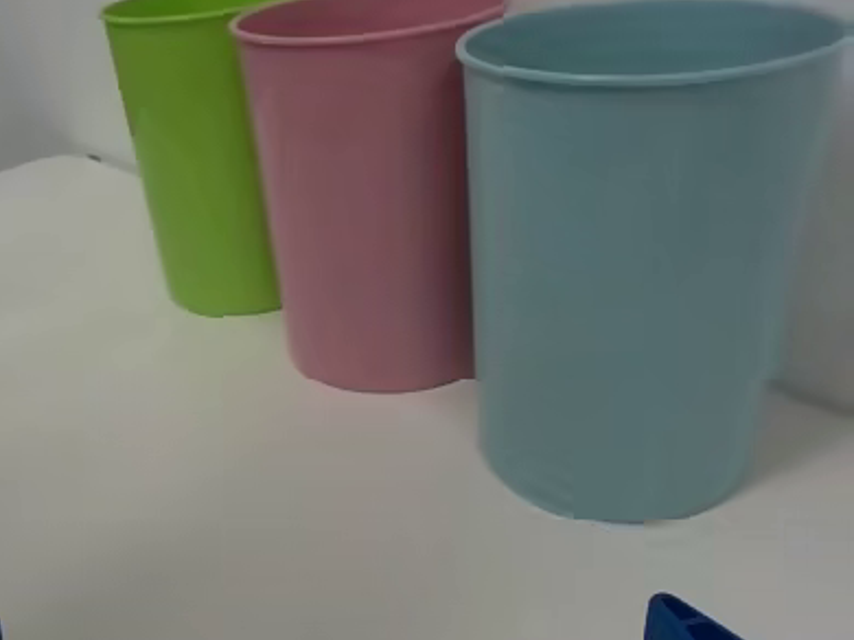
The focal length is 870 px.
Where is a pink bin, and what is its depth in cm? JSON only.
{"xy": [360, 128], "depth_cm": 45.9}
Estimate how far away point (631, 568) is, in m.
0.408
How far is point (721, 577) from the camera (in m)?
0.397
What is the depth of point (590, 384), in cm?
39.7
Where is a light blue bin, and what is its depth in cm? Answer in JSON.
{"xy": [636, 215], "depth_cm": 34.4}
